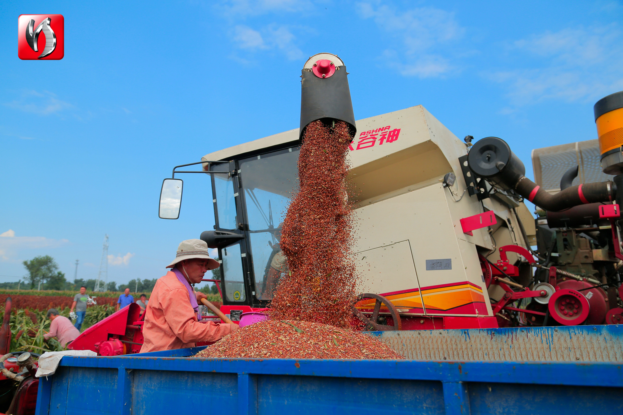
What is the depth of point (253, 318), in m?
3.34
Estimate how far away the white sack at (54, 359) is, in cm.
228.5
